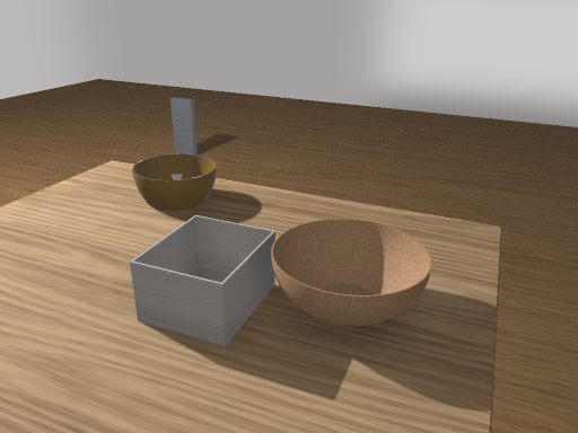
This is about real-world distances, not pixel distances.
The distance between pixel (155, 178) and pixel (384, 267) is 495 millimeters.
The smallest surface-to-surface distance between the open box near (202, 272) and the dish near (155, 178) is 182 millimeters.
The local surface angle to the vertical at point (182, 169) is 16 deg.
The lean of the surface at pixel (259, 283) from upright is 0 deg.
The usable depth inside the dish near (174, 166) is 58 millimeters.
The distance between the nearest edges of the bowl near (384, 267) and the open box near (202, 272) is 7 millimeters.
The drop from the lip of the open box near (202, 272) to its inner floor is 76 millimeters.
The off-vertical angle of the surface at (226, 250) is 0 deg.
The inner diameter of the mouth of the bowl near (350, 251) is 180 millimeters.
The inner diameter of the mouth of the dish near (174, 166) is 141 millimeters.
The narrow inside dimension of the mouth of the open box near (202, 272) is 109 millimeters.
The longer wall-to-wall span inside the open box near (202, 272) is 129 millimeters.
